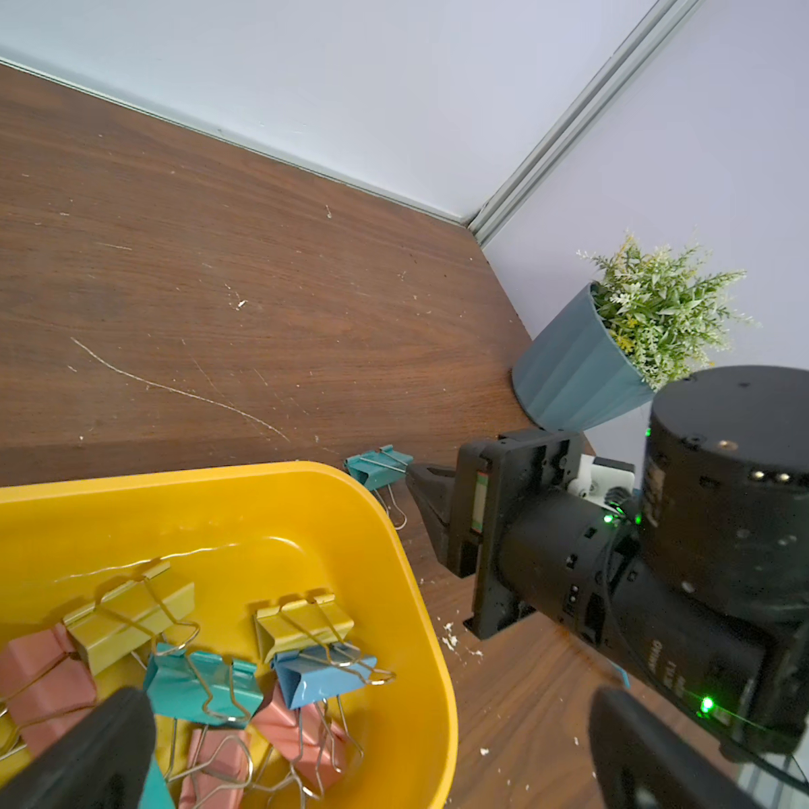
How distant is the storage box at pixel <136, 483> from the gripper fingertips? about 5.4 inches
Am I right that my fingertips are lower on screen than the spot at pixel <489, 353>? yes
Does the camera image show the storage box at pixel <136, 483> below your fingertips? no
